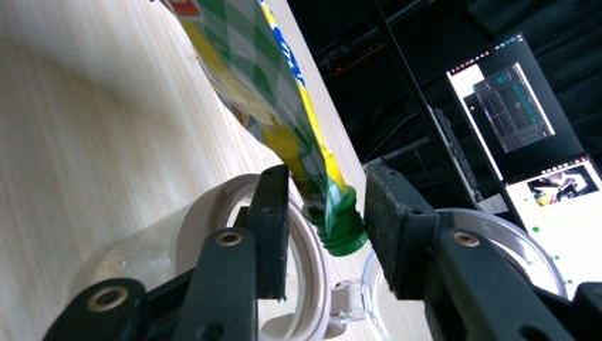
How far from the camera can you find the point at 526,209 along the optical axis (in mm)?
1435

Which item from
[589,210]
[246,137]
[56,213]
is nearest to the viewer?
[56,213]

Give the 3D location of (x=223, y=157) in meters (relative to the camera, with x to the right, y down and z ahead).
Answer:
(-0.068, -0.013, 0.276)

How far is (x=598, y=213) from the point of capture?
132.3 cm

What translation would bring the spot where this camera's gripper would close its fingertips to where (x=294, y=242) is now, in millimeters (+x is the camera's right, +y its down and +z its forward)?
(-12, 29, 52)

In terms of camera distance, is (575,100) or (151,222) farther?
(575,100)

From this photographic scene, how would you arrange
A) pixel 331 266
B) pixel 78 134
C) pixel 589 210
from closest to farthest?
pixel 78 134 < pixel 331 266 < pixel 589 210

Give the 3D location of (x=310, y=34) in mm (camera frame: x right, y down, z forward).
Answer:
(56, -727, 1637)

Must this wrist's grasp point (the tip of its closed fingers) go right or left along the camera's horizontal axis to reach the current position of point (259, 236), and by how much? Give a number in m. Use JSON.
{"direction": "left", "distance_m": 0.019}

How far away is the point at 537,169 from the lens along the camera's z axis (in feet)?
4.705

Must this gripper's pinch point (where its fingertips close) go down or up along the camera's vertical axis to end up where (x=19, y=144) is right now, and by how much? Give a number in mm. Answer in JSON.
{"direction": "up", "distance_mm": 22}

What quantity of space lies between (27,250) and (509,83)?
1807 mm

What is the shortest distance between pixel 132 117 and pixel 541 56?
2171 millimetres

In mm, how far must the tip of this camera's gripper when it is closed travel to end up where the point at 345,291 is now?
68

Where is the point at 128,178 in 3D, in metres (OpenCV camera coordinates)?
(-0.108, 0.004, 0.194)

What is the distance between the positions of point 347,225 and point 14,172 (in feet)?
0.525

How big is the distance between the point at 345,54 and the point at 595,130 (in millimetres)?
1448

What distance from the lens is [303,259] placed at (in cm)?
16.0

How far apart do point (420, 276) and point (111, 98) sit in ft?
0.713

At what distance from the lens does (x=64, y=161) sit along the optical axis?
0.167m

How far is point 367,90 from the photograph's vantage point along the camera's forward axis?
1945 mm

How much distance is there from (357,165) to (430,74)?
50.60 inches

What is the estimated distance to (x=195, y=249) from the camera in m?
0.110

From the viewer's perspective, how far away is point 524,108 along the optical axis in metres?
1.455

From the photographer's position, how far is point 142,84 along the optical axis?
23.4cm

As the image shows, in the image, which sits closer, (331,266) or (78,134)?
(78,134)
